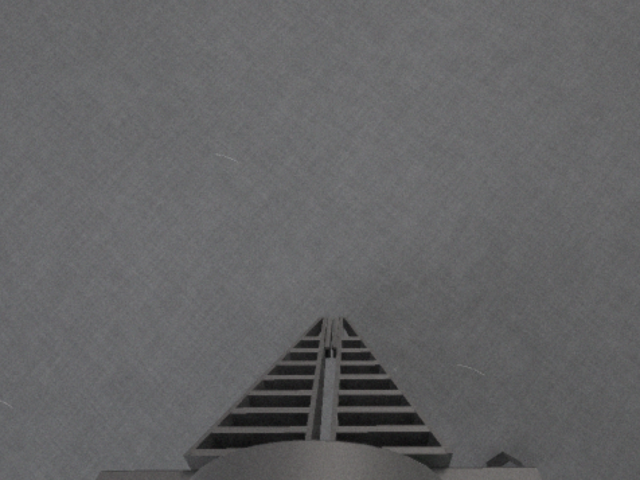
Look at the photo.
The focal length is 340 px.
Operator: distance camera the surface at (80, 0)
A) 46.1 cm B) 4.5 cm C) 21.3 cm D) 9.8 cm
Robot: C
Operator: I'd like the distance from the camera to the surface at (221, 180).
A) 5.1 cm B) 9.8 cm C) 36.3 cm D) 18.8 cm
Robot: D
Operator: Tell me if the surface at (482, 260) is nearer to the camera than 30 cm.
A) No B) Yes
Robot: B
